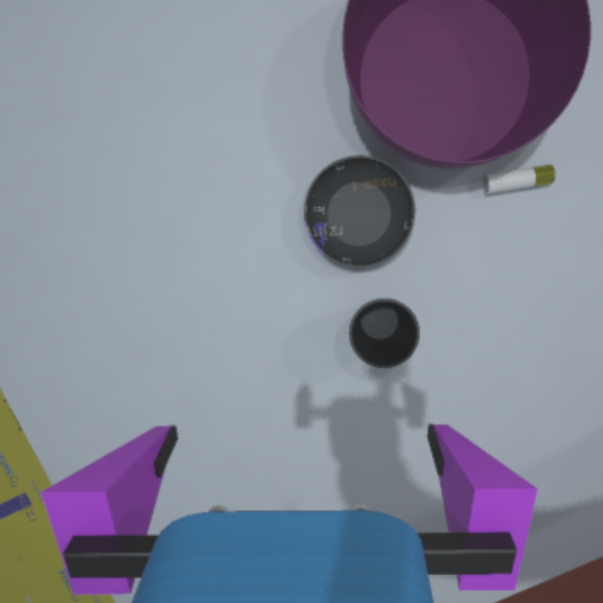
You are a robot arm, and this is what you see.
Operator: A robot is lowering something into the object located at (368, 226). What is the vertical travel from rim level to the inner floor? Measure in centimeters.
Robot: 2.4
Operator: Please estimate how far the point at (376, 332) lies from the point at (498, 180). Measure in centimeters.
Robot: 20.9
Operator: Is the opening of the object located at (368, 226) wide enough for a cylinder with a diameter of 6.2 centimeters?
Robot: yes
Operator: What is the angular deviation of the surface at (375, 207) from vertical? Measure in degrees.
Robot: 90
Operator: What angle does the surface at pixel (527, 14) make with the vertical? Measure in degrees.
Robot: 16
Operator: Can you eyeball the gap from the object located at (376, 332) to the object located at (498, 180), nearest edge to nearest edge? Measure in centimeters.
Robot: 15.5
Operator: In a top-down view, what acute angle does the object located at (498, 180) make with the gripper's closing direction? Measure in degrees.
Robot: 9
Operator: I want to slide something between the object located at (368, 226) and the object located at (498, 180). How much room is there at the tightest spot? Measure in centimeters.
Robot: 8.2
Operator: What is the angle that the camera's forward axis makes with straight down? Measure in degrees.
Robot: 9
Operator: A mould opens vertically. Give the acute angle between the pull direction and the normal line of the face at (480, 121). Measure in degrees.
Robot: 0
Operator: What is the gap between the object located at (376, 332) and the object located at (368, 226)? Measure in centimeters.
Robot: 3.5
